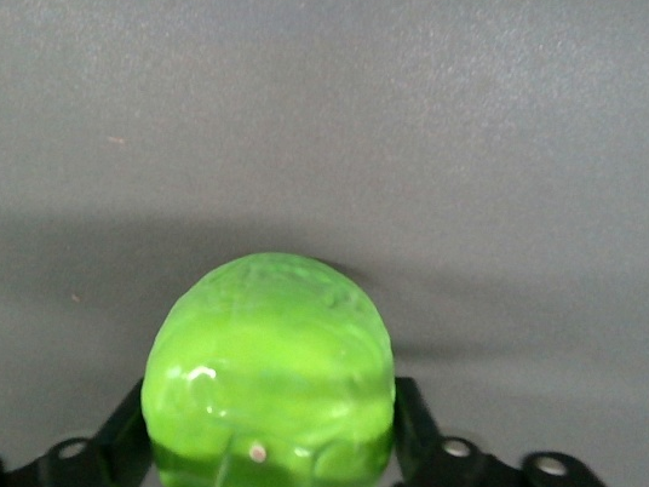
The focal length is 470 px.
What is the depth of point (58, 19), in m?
0.17
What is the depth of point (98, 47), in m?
0.17
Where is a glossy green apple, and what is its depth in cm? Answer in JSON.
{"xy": [269, 385], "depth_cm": 11.0}
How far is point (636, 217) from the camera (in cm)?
16.7
